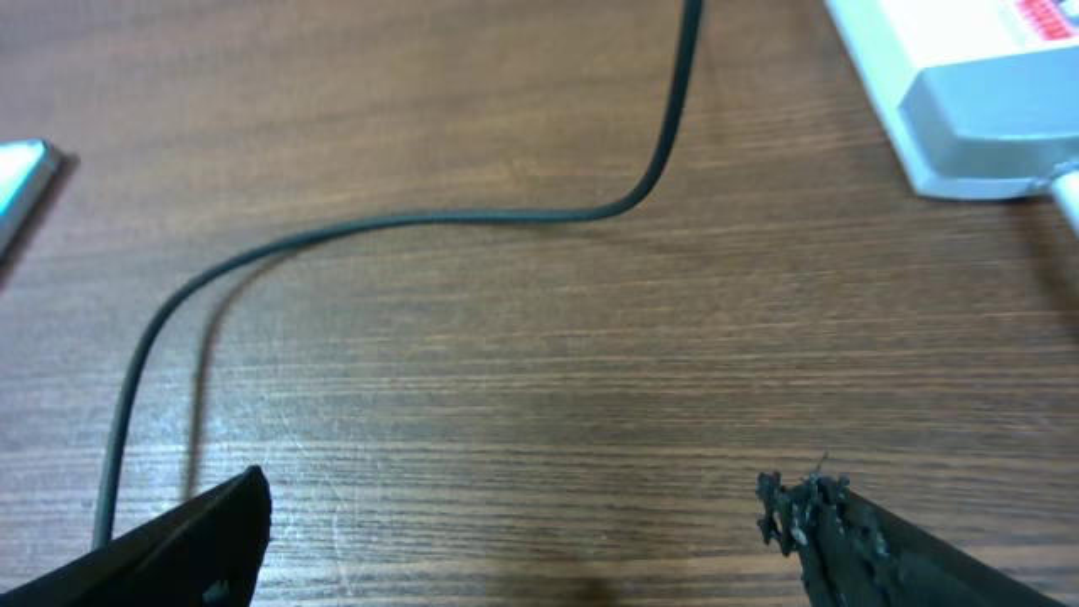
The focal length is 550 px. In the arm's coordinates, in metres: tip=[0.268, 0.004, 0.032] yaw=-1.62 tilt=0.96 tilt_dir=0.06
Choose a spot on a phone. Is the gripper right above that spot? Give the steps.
Phone: pixel (31, 159)
Where the gripper would land: (560, 536)
Error right in the picture: about -0.225 m
Error up in the picture: about 0.149 m
Picture right, in the arm's axes = (cos(yaw), sin(yaw)) = (cos(-1.62), sin(-1.62)) = (-0.049, -0.999)
Picture up, in the arm's axes = (-sin(yaw), cos(yaw)) = (0.999, -0.049)
Move = error right * picture right + error up * picture up = -0.225 * (-0.049, -0.999) + 0.149 * (0.999, -0.049) = (0.160, 0.217) m
Target = tip + move = (0.268, 0.004) + (0.160, 0.217) = (0.428, 0.221) m
Distance to move = sqrt(0.160^2 + 0.217^2) = 0.270 m
Lined up (within 0.02 m)? 0.270 >= 0.02, so no
